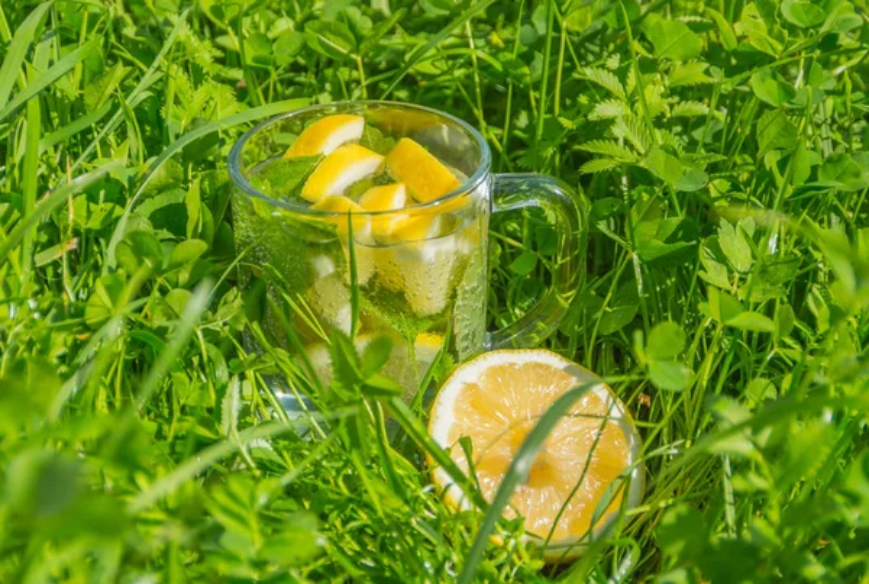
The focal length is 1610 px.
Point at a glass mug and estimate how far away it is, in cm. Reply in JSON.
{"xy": [391, 270], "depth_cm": 47.5}
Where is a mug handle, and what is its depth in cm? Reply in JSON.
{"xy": [565, 255], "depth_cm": 52.1}
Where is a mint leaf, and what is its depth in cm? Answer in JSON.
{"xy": [284, 176], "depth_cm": 49.0}
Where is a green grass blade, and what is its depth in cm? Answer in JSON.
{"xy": [184, 142], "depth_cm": 49.1}
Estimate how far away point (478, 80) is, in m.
0.59
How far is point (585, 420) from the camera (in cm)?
49.2
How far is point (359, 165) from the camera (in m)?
0.50
